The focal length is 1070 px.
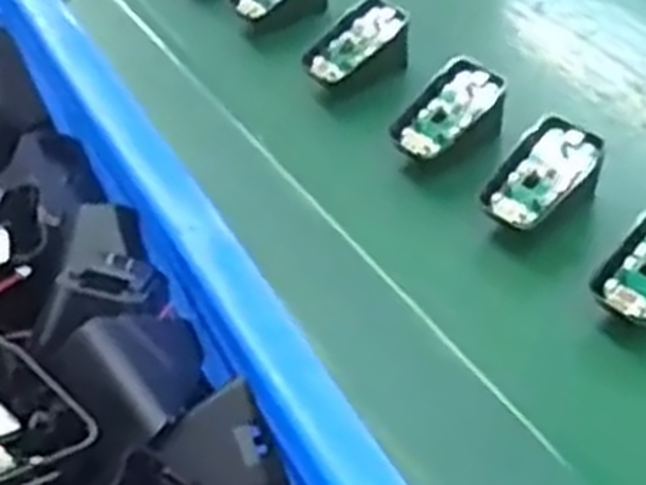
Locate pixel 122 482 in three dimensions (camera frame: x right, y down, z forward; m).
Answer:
(-0.057, 0.069, 0.311)

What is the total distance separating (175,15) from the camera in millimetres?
838

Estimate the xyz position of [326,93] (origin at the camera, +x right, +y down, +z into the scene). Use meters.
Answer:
(0.003, -0.096, 0.691)

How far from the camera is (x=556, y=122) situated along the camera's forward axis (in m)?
0.58

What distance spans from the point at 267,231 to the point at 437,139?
115 mm

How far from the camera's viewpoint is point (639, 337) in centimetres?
52.1

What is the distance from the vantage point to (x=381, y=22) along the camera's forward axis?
2.243 feet

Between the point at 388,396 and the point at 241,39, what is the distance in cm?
37.3

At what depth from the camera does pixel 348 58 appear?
68.5 cm

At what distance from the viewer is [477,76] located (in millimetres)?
626

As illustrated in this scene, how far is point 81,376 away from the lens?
331mm

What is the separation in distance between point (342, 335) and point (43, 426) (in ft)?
0.79

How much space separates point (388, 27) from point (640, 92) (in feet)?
0.54

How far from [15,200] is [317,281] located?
166mm

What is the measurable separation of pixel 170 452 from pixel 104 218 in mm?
134

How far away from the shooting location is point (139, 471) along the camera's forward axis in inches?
12.46

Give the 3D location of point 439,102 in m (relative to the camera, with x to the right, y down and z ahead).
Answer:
(0.069, -0.082, 0.626)

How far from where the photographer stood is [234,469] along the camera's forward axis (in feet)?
1.12
